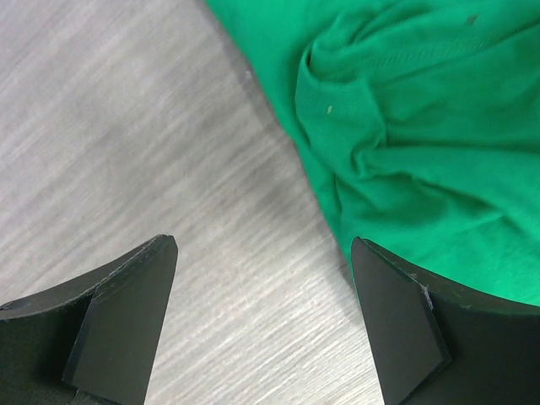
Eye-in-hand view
Taking depth into account, the spot at pixel (354, 137) and the spot at pixel (508, 282) are 114mm apart.
In this image, the depth of the spot at pixel (364, 209) is roughly 175mm.
Between the spot at pixel (508, 282) and the spot at pixel (382, 277), the nearer to the camera turns out to be the spot at pixel (382, 277).
The depth of the spot at pixel (344, 263) minus the depth of the spot at pixel (354, 137) comes out to 47mm.
By my estimate, the spot at pixel (9, 175) is 200mm from the camera.
